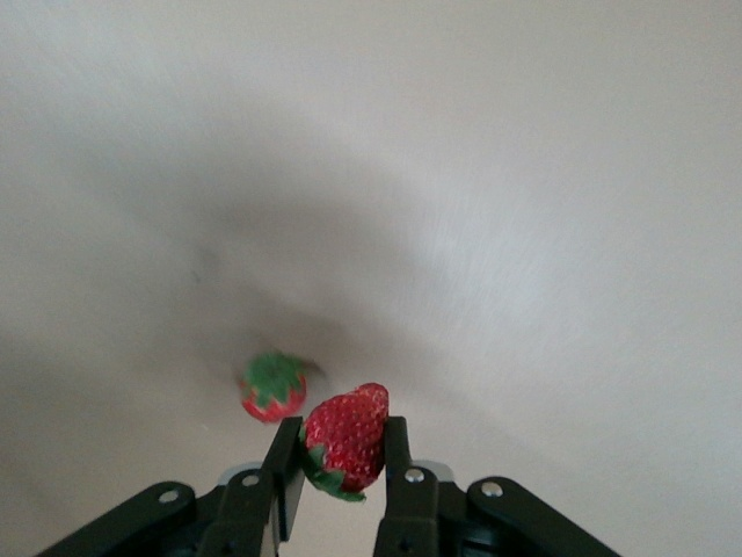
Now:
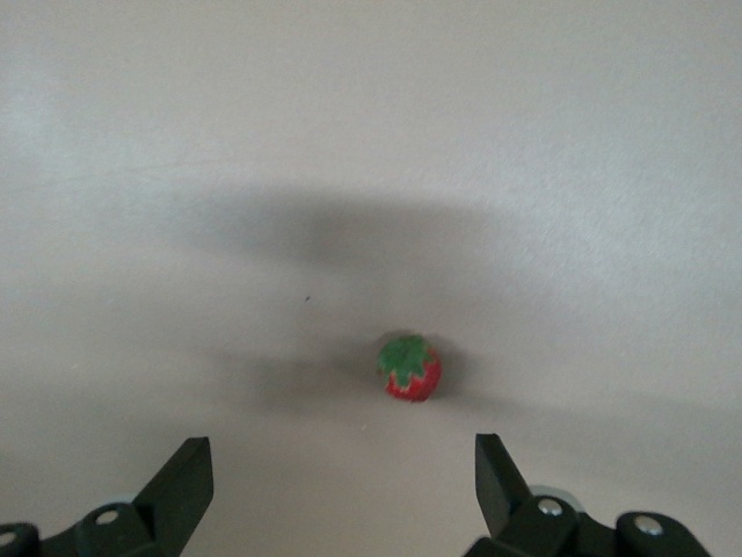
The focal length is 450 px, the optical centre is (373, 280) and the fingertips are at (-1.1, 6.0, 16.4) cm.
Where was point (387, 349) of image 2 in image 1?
[258, 362]
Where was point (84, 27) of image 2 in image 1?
out of view
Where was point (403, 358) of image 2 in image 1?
[271, 377]
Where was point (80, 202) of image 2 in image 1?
out of view
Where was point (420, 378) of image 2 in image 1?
[280, 404]
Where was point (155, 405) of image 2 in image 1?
out of view
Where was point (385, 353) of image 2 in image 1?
[254, 365]
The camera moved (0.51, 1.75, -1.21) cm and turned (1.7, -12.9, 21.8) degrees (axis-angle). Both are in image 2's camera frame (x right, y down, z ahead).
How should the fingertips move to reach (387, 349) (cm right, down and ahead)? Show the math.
In image 1: (258, 362)
Lens distortion: small
With the camera's turn undone = (258, 362) rotated by (-1.7, 12.9, -21.8) degrees = (399, 391)
Shift in y = 391 - 349 = 42 px
Pixels from centre = 391 - 280 = 111 px
Depth = (focal length * move down - pixels from centre * move ahead) / shift = (450 * 1.75 - 111 * (-1.21)) / 42 = (787.5 - (-134.31)) / 42 = 921.81 / 42 = 21.9 cm
Right of the camera = (x - centre x) * depth / focal length = (387 - 373) * 21.9 / 450 = 0.7 cm
Down from the camera = (y - centre y) * depth / focal length = (349 - 280) * 21.9 / 450 = 3.4 cm
From the fingertips = (right, down, depth) - fingertips = (0.7, 3.4, 21.9) - (-1.1, 6.0, 16.4) = (1.8, -2.6, 5.5) cm
Is that point where the fingertips would close? no
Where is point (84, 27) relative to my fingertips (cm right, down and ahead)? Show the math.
In image 1: out of view, so can't triangulate
Depth by eye ~ 25.2 cm
Right of the camera ~ -16.4 cm
Down from the camera ~ -14.3 cm
From the fingertips = (right, down, depth) - fingertips = (-16.4, -14.3, 25.2) - (-1.1, 6.0, 16.4) = (-15.3, -20.3, 8.8) cm
Is that point where the fingertips would close? no
